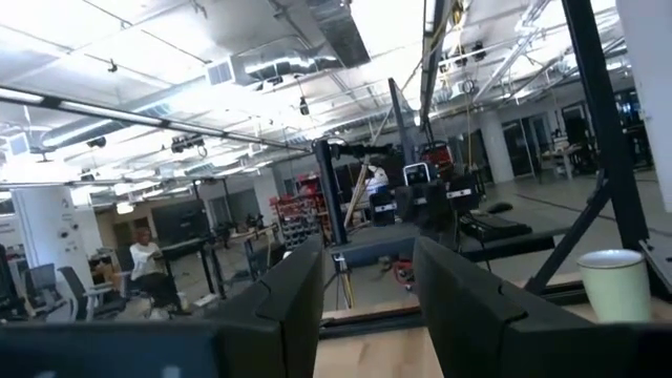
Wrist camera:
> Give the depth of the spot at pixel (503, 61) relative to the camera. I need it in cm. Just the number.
448.2
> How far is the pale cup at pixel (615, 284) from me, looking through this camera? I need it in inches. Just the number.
21.9
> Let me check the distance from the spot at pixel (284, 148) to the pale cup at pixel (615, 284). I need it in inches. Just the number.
186.6
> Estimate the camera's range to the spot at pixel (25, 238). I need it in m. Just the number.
3.603
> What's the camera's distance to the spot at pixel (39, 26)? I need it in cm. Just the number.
255.0
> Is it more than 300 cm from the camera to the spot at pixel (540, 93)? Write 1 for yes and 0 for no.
1
